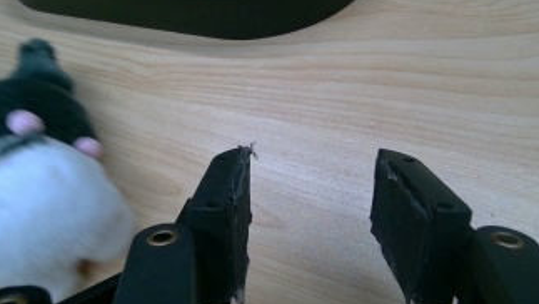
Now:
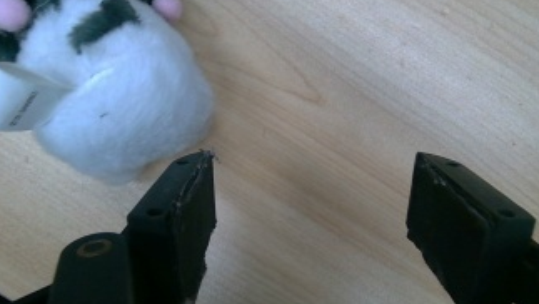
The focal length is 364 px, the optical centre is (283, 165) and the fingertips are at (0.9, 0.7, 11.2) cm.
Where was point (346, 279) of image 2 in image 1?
out of view
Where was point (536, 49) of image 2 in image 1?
[468, 130]
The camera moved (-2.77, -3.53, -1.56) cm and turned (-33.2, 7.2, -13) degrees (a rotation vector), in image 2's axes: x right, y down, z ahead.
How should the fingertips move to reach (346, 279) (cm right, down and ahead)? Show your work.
Same point in image 1: out of view, so can't triangulate
Estimated depth ≈ 14.6 cm
Right of the camera = (x - centre x) × depth / focal length = (346 - 283) × 14.6 / 364 = 2.5 cm
Down from the camera = (y - centre y) × depth / focal length = (279 - 165) × 14.6 / 364 = 4.6 cm
Offset = (right, down, depth) - fingertips = (2.5, 4.6, 14.6) - (0.9, 0.7, 11.2) = (1.6, 3.9, 3.4) cm
Between the fingers? no
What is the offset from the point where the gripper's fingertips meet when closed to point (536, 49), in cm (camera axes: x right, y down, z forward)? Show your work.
Same point in image 1: (468, 130)
Lens distortion: small
With the camera's turn undone = (468, 130) rotated by (33.2, -7.2, 13) degrees = (476, -62)
Parallax in y = -62 - 49 = -111 px
Pixels from centre = -62 - 165 = -227 px
Depth = (focal length × move down - pixels from centre × move ahead) / parallax = (364 × (-3.53) - (-227) × (-1.56)) / (-111) = (-1284.92 - 354.12) / (-111) = -1639.04 / (-111) = 14.8 cm
Right of the camera ≈ 10.5 cm
Down from the camera ≈ -4.7 cm
Offset = (right, down, depth) - fingertips = (10.5, -4.7, 14.8) - (0.9, 0.7, 11.2) = (9.6, -5.4, 3.6) cm
Between the fingers? no
